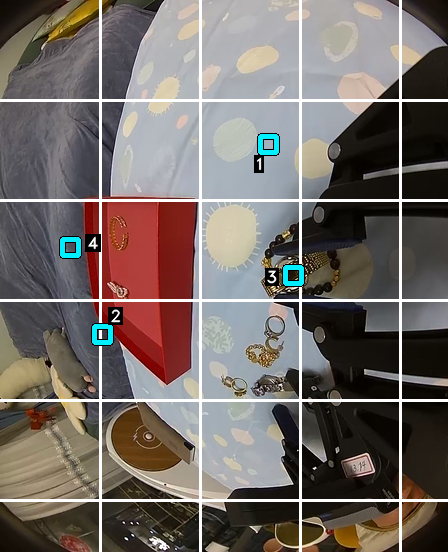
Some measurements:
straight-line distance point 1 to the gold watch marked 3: 116 mm
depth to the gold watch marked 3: 125 mm
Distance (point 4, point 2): 416 mm
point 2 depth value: 830 mm
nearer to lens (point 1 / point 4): point 1
